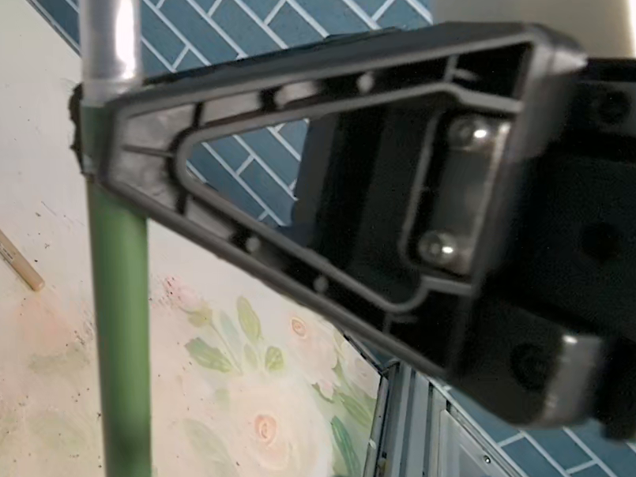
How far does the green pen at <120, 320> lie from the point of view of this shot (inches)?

It's 3.6 inches away.

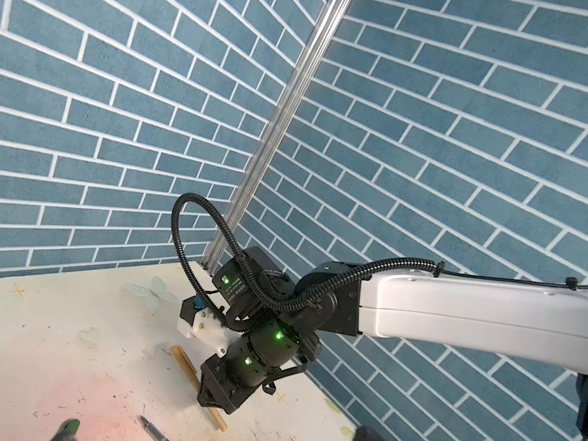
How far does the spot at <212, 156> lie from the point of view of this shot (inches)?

It's 28.4 inches away.

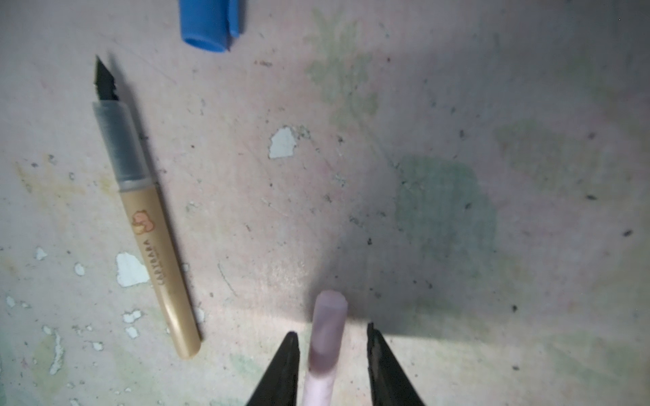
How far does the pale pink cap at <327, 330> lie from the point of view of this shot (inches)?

It's 3.5 inches away.

